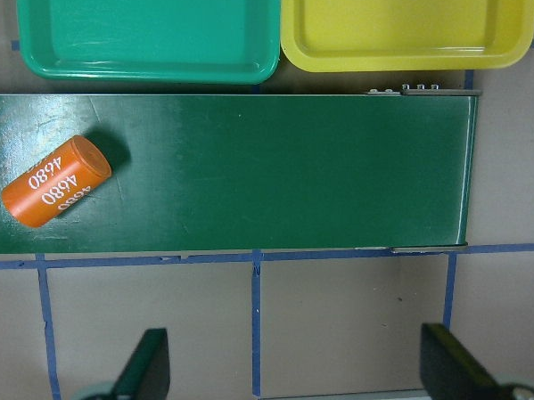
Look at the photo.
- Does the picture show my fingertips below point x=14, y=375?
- No.
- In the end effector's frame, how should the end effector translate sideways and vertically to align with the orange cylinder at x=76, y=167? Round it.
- In the end effector's frame, pointing the fingers straight at the orange cylinder at x=76, y=167 calls for a shift of 17 cm left and 5 cm up.
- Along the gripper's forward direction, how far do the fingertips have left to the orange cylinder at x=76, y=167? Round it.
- Looks like 20 cm.
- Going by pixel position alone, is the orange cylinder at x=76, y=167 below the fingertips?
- No.
